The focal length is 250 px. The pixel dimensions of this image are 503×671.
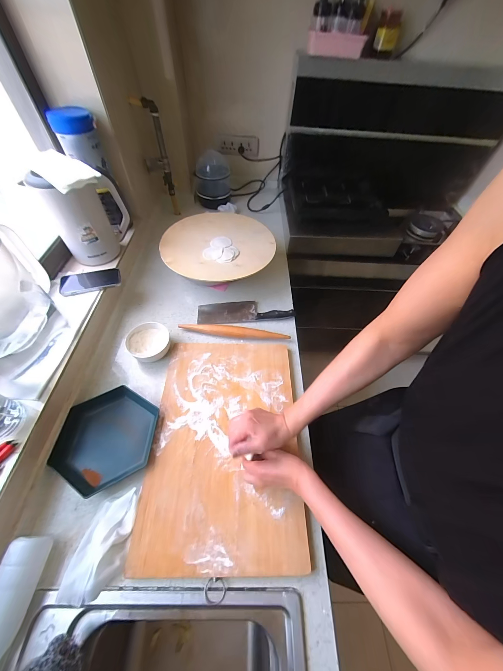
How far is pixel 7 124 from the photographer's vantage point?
2.247 feet

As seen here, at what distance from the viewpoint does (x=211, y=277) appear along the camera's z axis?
27.34 inches

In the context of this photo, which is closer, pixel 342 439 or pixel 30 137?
pixel 342 439

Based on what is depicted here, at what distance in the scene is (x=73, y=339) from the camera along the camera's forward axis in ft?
2.014

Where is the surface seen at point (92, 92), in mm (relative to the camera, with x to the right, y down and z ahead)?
(-429, -657, 667)

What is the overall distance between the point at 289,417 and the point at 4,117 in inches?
42.31

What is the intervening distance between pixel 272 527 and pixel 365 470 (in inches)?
7.81

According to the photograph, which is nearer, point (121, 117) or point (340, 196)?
point (121, 117)

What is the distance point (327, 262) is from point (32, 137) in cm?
98.9

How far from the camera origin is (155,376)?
24.94 inches

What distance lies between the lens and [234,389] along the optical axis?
599 mm

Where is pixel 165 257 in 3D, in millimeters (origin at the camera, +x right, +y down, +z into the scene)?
(-257, -235, 739)

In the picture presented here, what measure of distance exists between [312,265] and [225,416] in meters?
0.706

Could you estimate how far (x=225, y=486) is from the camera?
1.583ft

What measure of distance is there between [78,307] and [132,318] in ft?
0.445

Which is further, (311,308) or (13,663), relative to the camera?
(311,308)

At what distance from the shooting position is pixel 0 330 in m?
0.450

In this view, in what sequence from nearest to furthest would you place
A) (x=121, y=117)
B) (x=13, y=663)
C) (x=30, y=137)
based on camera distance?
(x=13, y=663)
(x=30, y=137)
(x=121, y=117)

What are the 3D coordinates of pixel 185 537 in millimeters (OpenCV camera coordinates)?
(-116, 357, 437)

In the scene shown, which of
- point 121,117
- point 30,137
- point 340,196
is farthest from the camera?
point 340,196

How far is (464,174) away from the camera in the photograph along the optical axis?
3.848 ft

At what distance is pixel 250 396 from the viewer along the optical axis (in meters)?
0.592

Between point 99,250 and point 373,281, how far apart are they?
3.402 feet
